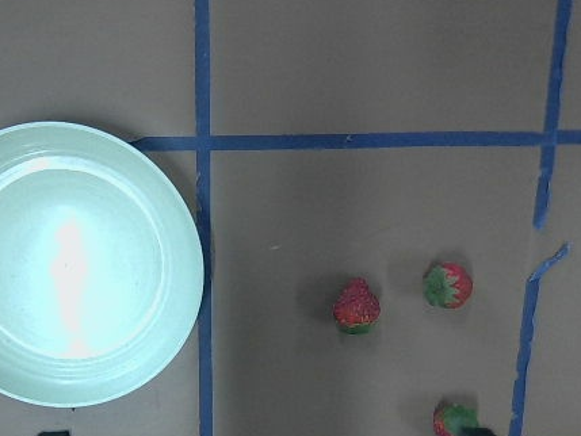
(1) The strawberry at (355, 310) is smaller than the mint-green plate at (57, 259) in real life: true or false?
Solution: True.
(2) What sign is the mint-green plate at (57, 259)'s horizontal offset from centre if leftward counts as positive, negative or positive?
Solution: Positive.
(3) Could a hand that only just wraps around the strawberry at (355, 310) manage to wrap around the mint-green plate at (57, 259)?
Solution: No.
